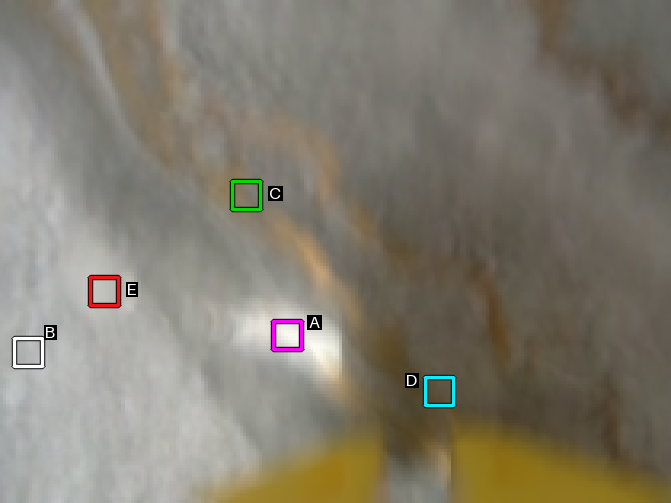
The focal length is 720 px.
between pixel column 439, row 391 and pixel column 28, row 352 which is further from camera pixel column 28, row 352
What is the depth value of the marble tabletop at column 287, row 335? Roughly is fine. 97 mm
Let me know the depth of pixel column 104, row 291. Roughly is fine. 105 mm
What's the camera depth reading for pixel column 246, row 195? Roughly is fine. 91 mm
